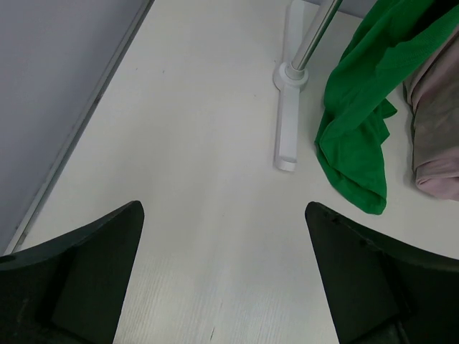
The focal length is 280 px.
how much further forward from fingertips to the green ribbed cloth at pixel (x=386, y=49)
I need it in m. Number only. 0.219
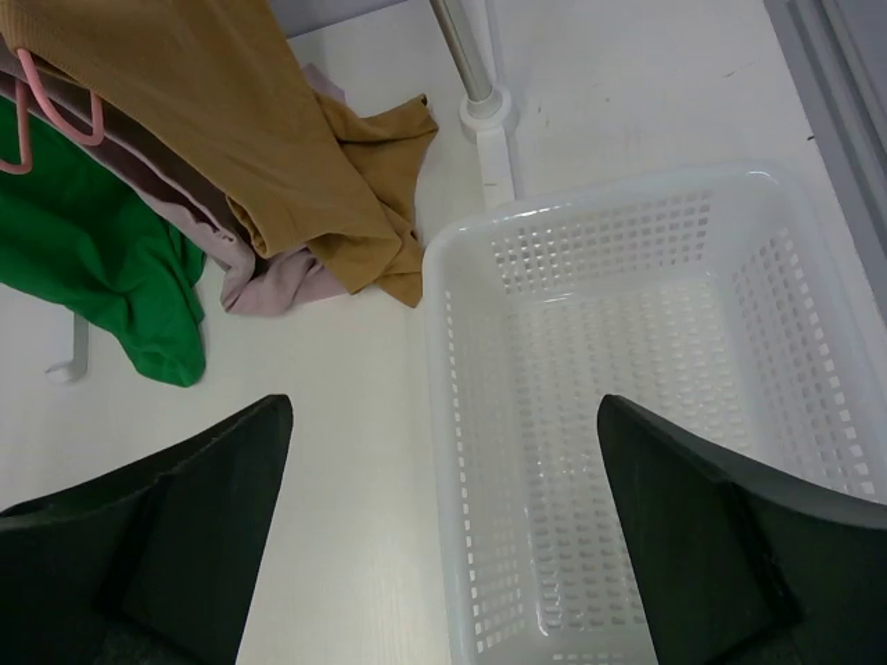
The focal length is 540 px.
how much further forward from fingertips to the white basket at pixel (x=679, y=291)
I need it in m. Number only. 0.241
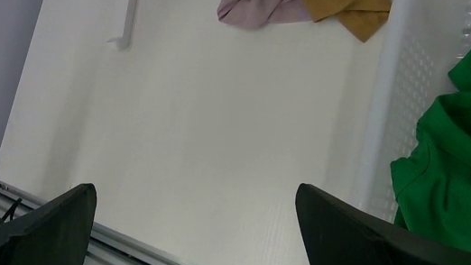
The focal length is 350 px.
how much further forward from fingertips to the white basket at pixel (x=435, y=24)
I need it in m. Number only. 0.198
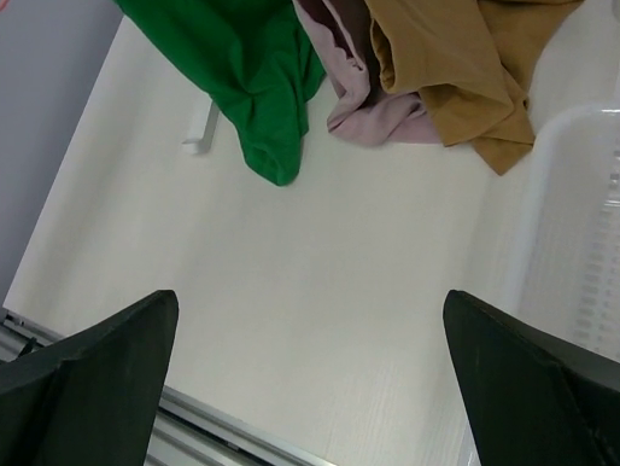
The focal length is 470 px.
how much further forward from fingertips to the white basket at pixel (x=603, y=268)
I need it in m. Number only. 0.149
